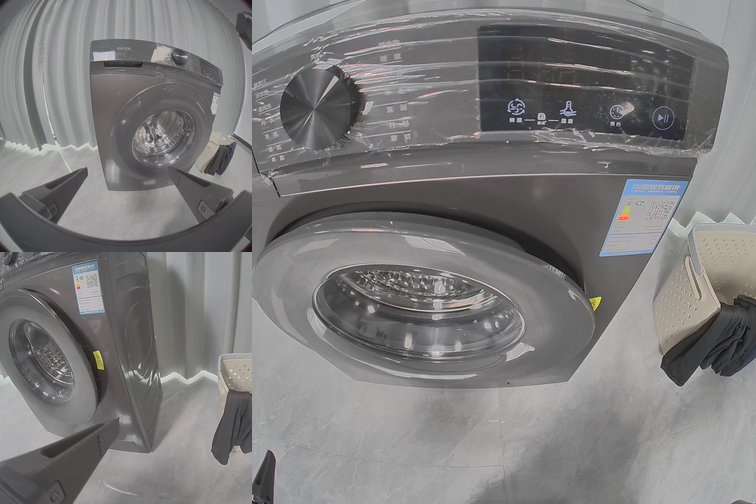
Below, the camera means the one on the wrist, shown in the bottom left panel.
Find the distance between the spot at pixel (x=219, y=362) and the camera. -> About 50.1cm
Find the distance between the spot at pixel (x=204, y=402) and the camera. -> About 80.3cm
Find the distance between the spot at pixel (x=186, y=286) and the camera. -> About 62.8cm
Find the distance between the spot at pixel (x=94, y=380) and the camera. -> About 42.2cm
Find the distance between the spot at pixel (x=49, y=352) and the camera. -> About 57.8cm
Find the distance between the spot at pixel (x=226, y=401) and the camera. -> About 37.2cm
